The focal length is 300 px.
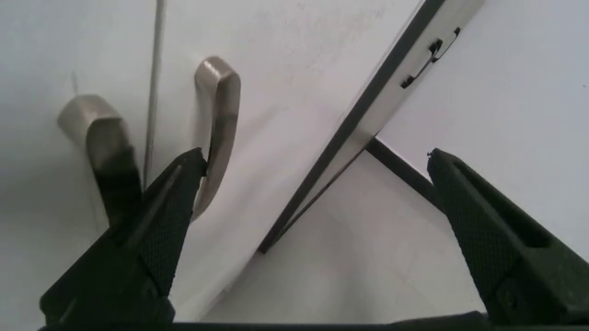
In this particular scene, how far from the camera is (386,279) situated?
95.5 cm

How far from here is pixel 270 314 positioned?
761 mm

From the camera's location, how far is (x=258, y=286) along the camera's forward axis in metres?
0.80

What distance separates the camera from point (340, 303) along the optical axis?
34.37 inches

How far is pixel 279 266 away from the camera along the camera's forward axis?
844 millimetres

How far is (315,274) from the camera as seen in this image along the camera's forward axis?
2.862 feet

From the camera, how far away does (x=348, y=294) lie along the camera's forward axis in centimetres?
89.9

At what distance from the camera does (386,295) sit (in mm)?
931
